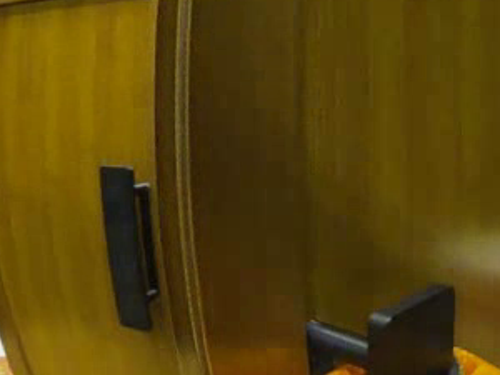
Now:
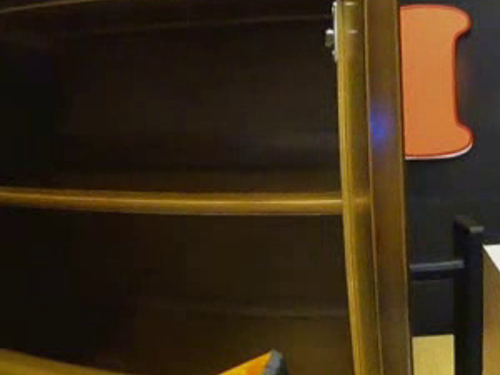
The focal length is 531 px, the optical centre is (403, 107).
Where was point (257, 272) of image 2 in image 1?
hidden
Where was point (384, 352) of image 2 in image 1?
moved
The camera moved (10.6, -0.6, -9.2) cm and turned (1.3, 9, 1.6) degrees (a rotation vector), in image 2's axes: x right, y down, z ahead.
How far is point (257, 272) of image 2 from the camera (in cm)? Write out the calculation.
In image 1: hidden, so can't triangulate
Depth ≈ 82.7 cm
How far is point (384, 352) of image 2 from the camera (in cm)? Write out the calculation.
In image 1: it moved, so can't triangulate
Depth ≈ 16.2 cm
